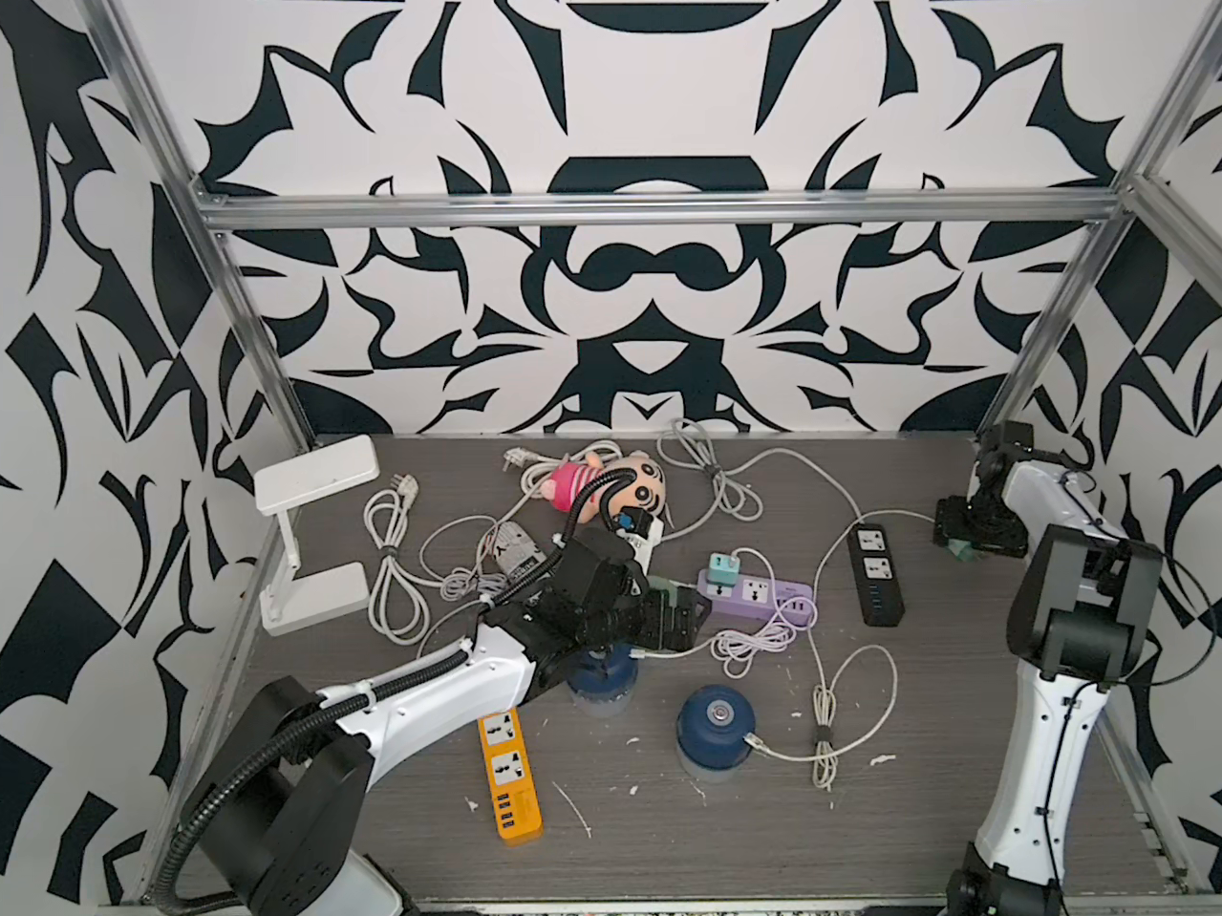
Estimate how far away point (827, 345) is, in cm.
113.4
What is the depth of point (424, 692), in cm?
51.7
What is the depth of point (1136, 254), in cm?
96.6
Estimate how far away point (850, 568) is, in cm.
106.0
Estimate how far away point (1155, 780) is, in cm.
91.1
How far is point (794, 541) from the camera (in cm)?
109.2
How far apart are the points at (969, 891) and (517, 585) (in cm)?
51.1
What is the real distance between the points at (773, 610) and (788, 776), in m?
0.209
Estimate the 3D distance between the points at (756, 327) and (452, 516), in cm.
54.6
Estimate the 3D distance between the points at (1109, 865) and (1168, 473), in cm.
46.1
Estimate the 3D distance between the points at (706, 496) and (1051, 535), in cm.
53.8
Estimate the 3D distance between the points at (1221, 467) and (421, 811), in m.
0.985
